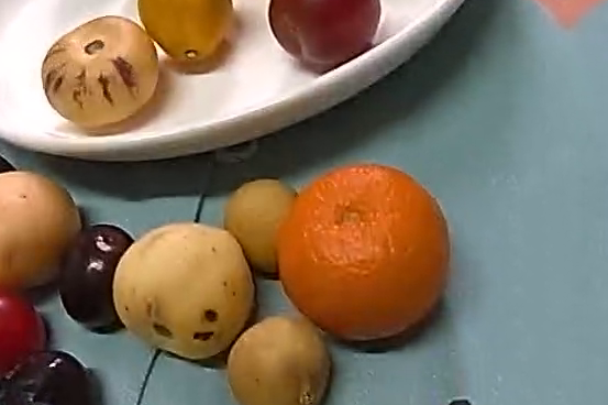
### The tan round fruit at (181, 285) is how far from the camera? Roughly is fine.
18 centimetres

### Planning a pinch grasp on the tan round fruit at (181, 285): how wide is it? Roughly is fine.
4 centimetres

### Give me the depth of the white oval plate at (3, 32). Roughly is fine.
31 centimetres

